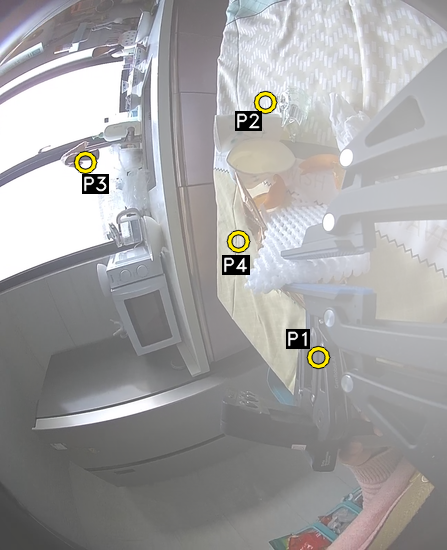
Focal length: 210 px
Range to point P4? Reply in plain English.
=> Approximately 42.7 cm.
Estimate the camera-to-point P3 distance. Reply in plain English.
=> That's 87.5 cm.
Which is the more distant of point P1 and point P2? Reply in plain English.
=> That would be point P2.
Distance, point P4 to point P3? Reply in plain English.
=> Roughly 117.4 cm.
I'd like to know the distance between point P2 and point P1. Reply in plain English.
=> Somewhere around 33.4 cm.
